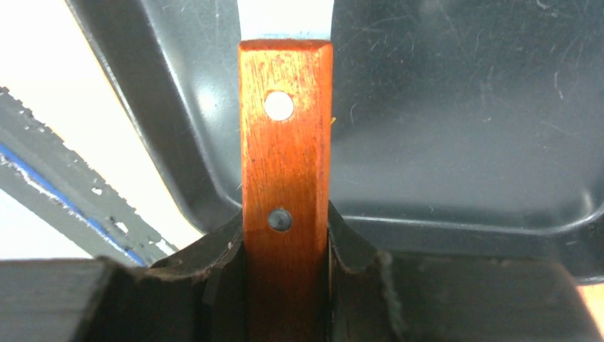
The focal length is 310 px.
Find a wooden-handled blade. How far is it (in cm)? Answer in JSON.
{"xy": [285, 65], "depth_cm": 7.3}
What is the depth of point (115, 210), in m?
0.251
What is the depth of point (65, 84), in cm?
17.6
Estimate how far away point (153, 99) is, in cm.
15.0
